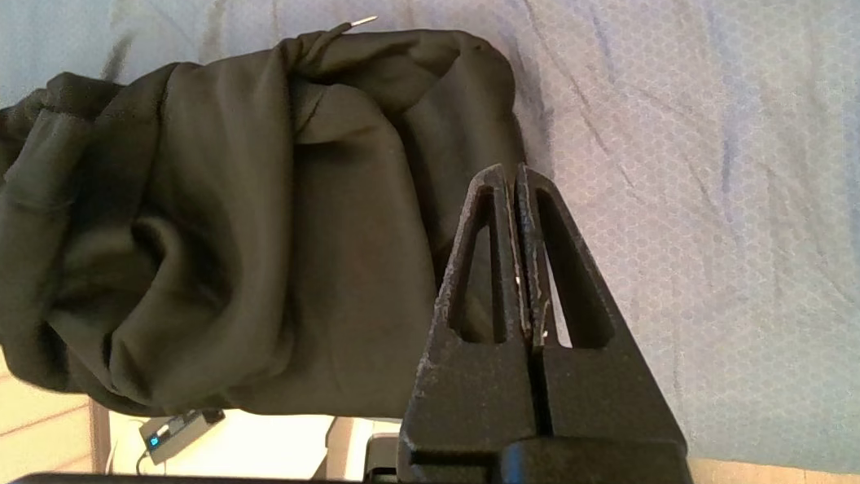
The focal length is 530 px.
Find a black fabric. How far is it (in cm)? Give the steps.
Position in the image: (204, 209)
Edges: (229, 407), (233, 58)
Apparent span = √((233 − 229)² + (407 − 58)²) = 349 px
Actual span ≈ 25.9 cm
Distance = focal length × actual span ÷ apparent span = 530 × 25.9 ÷ 349 = 39.3 cm
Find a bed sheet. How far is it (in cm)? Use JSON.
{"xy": [740, 40], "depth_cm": 32.1}
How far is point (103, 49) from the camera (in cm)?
49.4
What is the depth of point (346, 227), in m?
0.366
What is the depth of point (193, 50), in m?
0.458
